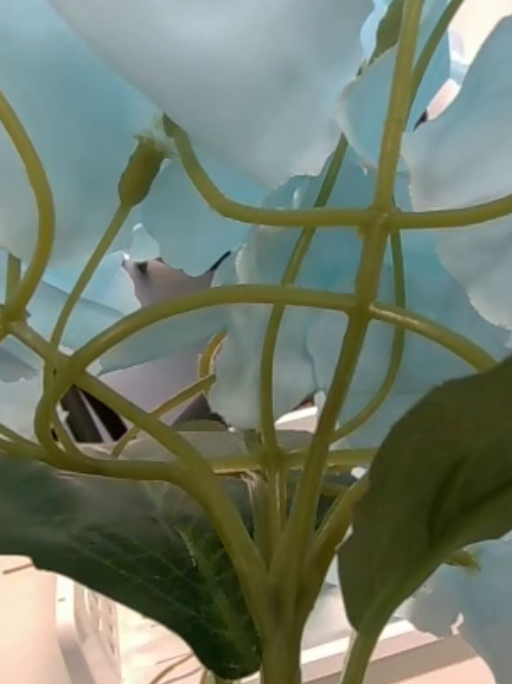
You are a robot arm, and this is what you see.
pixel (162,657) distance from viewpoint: 58.5 centimetres.
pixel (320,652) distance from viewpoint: 53.5 centimetres.
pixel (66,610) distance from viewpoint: 50.6 centimetres.
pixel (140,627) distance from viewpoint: 62.3 centimetres.
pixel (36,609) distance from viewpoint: 68.4 centimetres.
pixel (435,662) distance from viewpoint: 54.8 centimetres.
